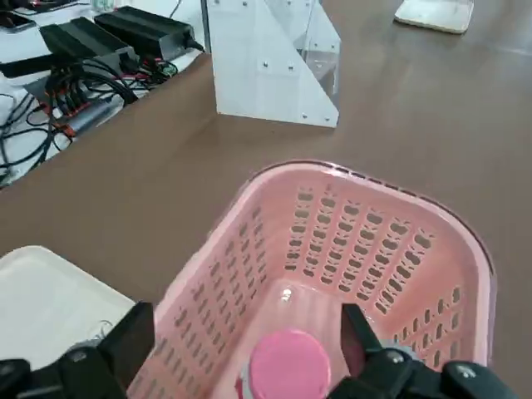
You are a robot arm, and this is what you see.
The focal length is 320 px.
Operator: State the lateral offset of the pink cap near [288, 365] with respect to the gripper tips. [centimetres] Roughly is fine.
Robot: Right 2 centimetres
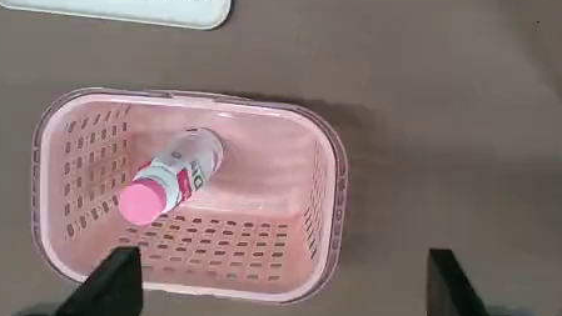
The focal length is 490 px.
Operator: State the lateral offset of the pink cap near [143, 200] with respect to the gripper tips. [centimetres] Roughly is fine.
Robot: Left 15 centimetres
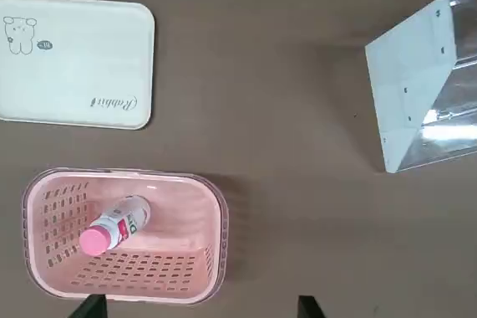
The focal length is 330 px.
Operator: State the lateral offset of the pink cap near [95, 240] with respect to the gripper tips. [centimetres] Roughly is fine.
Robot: Left 17 centimetres
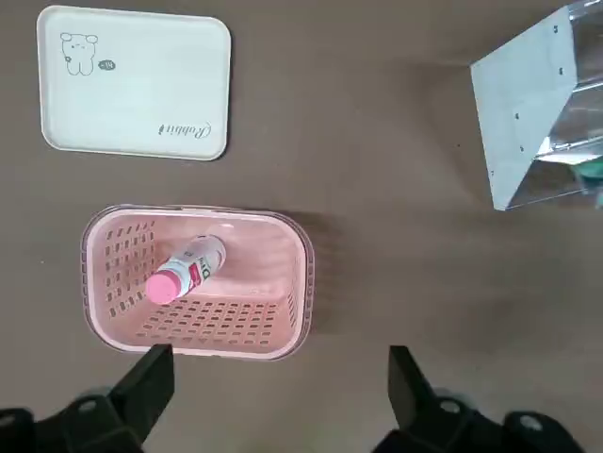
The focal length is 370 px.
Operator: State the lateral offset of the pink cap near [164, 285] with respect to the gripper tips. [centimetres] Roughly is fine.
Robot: Left 16 centimetres
